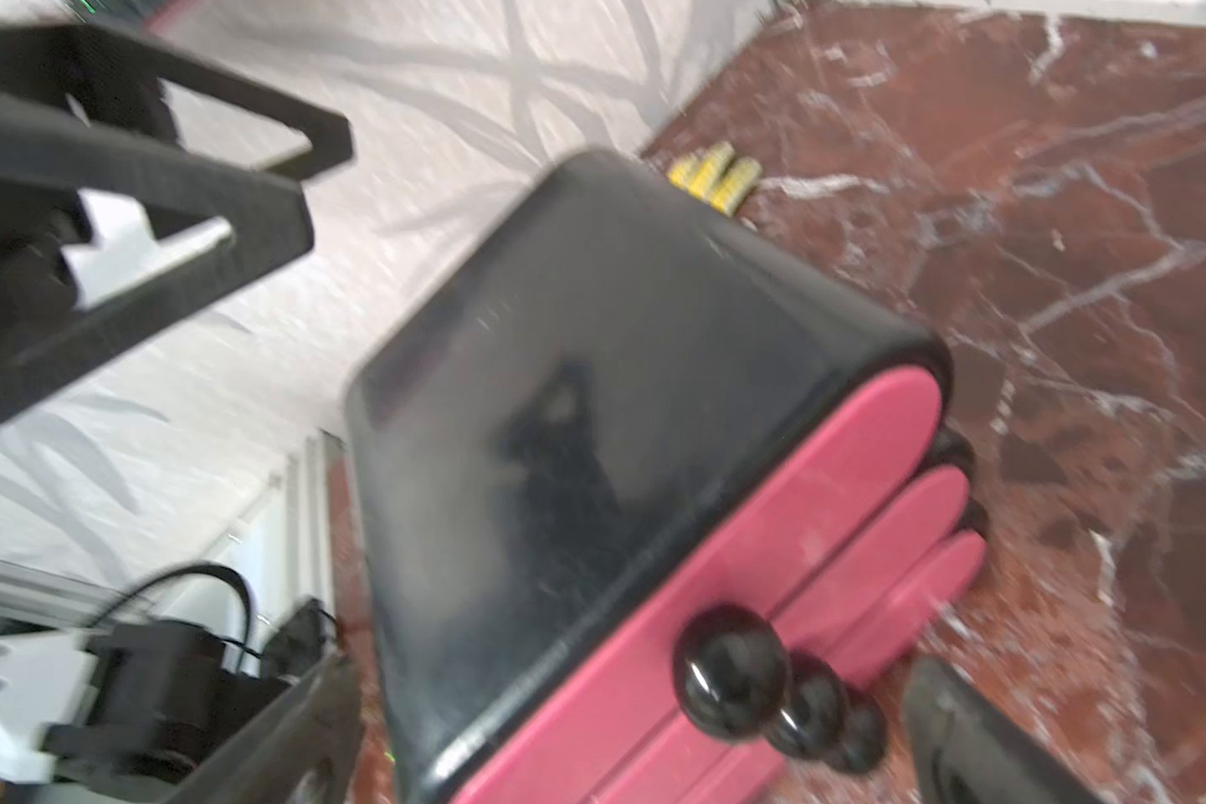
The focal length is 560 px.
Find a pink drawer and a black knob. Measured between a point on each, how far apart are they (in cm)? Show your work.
Pink drawer: pixel (854, 463), depth ≈ 14.8 cm
Black knob: pixel (731, 661), depth ≈ 13.6 cm
Difference across the image ≈ 5.5 cm
Depth difference = 14.8 - 13.6 = 1.2 cm
Distance = √(difference across the image² + depth difference²) = √(5.5² + 1.2²) = 5.6 cm
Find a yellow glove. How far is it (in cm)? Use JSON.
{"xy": [720, 180], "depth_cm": 50.1}
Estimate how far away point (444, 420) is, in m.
0.216
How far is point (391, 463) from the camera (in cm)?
22.1
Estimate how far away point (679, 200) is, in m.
0.212
